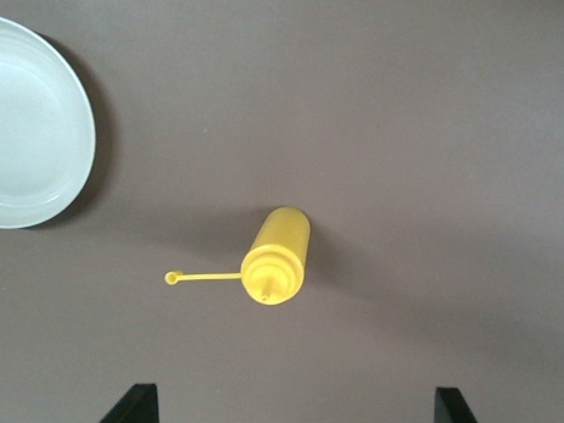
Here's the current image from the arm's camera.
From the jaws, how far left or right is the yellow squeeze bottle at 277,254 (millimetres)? left: 28
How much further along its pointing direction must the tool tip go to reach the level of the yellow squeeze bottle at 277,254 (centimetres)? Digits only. 19.2
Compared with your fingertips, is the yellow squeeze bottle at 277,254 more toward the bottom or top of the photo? top
